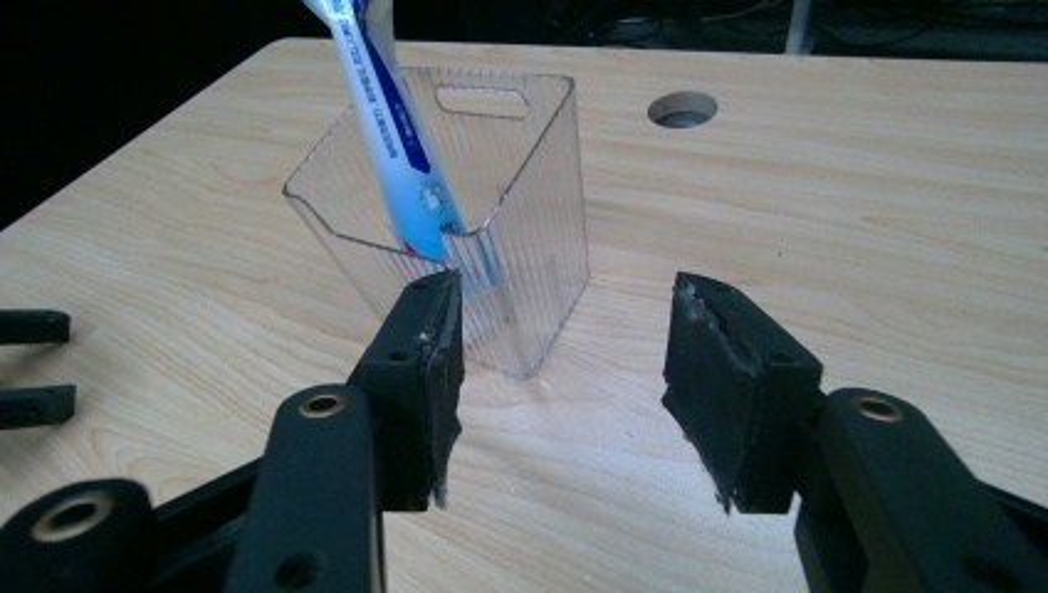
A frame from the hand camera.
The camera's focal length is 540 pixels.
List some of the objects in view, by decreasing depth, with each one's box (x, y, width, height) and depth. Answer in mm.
- clear plastic container: [284, 69, 304, 309]; 269 mm
- blue toothpaste tube: [304, 0, 158, 262]; 246 mm

